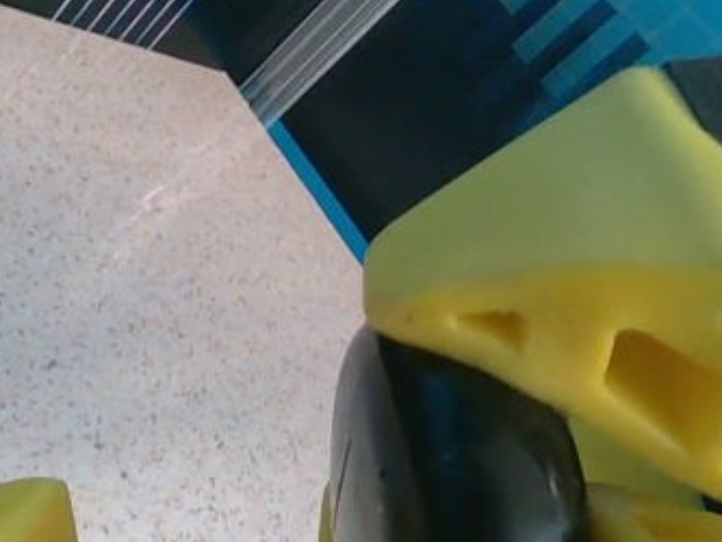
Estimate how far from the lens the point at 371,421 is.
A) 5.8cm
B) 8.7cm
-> B
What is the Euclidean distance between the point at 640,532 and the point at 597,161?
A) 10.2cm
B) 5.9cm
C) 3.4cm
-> C
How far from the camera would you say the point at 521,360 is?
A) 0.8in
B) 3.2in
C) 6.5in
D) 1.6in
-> B
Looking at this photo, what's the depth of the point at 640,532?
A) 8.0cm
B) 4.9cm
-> A
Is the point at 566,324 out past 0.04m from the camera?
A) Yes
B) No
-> A
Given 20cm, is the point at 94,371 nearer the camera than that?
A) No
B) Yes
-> A
